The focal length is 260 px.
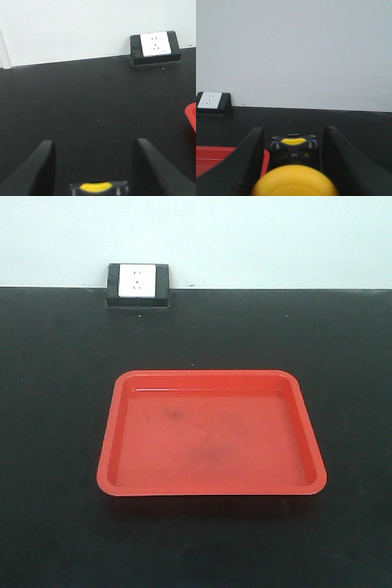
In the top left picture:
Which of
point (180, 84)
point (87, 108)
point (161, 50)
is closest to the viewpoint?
point (87, 108)

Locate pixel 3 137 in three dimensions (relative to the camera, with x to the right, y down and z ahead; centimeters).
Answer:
(-21.5, 9.0, 60.1)

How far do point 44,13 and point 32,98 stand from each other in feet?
0.94

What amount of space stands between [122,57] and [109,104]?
0.910ft

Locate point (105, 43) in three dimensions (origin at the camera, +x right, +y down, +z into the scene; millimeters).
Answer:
(27, -184, 887)

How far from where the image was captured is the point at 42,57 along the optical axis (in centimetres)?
91.0

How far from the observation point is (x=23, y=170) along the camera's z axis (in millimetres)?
89

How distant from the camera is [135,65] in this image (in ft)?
2.72

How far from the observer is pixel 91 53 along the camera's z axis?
90.4 cm

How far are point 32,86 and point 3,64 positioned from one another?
0.651 feet

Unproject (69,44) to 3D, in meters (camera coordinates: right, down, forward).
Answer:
(-0.095, -0.181, 0.886)

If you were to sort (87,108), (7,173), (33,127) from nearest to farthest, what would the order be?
(7,173)
(33,127)
(87,108)

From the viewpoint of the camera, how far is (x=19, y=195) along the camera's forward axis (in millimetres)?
73

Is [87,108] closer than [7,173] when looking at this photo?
No

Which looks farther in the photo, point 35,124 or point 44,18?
point 44,18

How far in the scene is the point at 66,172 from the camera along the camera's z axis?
0.50 metres

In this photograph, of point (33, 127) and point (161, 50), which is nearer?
point (33, 127)

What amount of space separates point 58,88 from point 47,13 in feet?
0.84

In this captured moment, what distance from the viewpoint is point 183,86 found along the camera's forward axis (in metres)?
0.70

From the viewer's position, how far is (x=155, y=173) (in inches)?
3.48

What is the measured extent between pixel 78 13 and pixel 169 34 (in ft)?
0.98

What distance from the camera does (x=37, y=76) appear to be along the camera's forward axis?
840 millimetres

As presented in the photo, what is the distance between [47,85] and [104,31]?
26.6 centimetres
